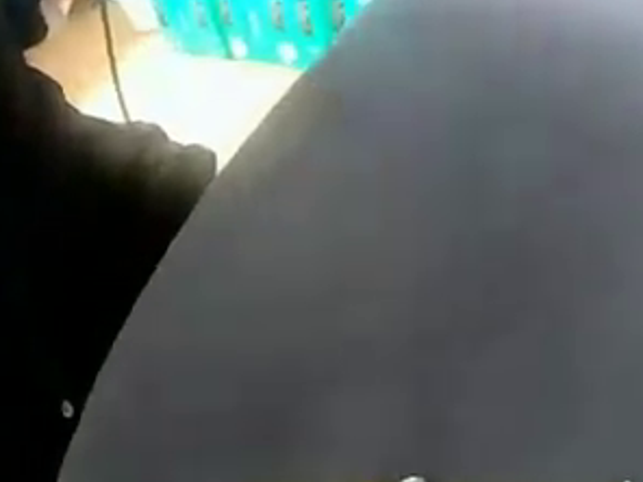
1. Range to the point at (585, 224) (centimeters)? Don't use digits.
fifteen centimetres
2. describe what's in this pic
A big smooth grey surface blocks most of the view, with a dark black shape on the left and a brightly lit pale surface, a thin dark line and something teal behind them at the top.
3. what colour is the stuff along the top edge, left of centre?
It's teal with some darker marks on it.
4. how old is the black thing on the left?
Can't tell its age from a photo.
